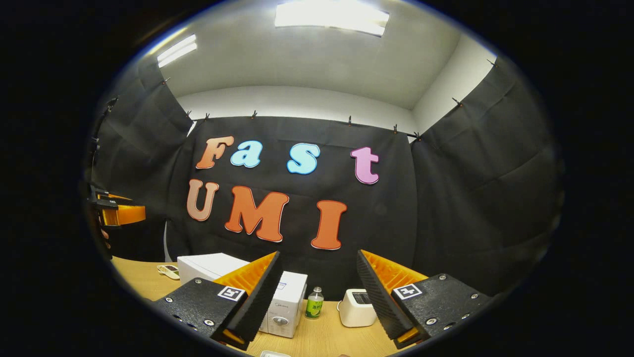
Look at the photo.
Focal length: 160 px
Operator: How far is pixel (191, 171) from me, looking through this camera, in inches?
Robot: 34.5in
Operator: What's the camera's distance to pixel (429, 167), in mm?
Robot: 853mm
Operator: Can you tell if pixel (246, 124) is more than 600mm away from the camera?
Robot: yep
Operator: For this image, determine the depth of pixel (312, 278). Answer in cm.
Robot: 69.0cm
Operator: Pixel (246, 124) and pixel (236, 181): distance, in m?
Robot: 0.530m
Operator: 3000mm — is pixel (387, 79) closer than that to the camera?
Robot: yep
